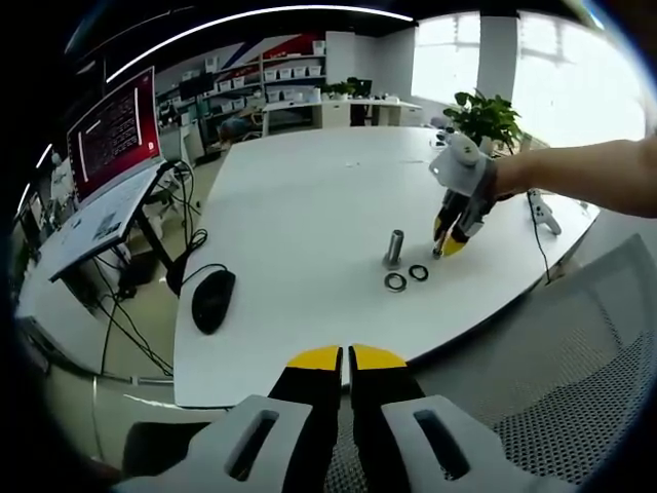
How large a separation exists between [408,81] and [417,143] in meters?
3.77

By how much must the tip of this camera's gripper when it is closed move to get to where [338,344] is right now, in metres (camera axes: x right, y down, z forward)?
(-0.002, 0.073, 0.141)

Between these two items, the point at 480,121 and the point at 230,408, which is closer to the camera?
the point at 230,408

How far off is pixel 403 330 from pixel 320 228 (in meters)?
0.25

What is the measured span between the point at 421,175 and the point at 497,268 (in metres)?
0.40

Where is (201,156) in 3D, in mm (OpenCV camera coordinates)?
(-2492, -1654, 3006)

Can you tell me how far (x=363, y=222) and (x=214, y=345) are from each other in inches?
14.14

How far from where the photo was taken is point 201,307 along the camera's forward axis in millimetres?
262

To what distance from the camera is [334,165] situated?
0.67 m

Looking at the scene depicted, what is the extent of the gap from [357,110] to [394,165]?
341.5 centimetres

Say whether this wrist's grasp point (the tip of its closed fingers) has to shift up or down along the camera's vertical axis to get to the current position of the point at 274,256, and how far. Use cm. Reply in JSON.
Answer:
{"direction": "up", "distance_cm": 3.9}

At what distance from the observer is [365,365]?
0.09 meters

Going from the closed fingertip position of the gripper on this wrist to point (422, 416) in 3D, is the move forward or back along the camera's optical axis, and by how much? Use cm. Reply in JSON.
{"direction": "back", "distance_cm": 7.1}

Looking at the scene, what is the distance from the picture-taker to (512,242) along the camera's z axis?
404 millimetres

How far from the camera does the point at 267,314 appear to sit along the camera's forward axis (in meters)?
0.29

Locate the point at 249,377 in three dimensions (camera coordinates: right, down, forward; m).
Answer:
(-0.118, 0.163, 0.226)

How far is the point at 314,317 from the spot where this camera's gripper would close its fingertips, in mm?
179

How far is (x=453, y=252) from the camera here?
1.087ft

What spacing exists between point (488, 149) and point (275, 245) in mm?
1078

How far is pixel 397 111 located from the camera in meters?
2.78

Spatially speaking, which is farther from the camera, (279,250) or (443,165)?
(279,250)

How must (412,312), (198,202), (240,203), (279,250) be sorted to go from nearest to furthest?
(412,312) → (279,250) → (240,203) → (198,202)

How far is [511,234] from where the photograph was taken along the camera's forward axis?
1.402 feet

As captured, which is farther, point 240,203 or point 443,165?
point 240,203

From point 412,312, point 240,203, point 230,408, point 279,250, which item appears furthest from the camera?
point 240,203

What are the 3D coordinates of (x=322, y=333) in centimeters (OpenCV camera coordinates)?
(-2.6, 11.2, 27.6)

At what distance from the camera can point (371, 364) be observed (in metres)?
0.09
